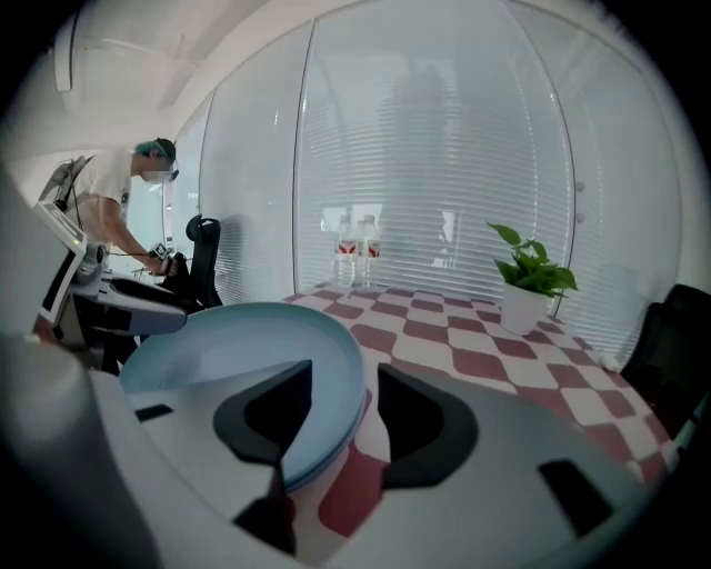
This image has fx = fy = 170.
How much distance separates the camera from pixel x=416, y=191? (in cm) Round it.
49 cm
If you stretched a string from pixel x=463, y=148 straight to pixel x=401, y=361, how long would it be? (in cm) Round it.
64 cm
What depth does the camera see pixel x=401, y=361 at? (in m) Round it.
0.22 m
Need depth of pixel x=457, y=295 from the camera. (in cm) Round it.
50 cm
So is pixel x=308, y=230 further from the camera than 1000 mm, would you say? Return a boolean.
false
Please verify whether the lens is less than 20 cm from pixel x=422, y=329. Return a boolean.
false
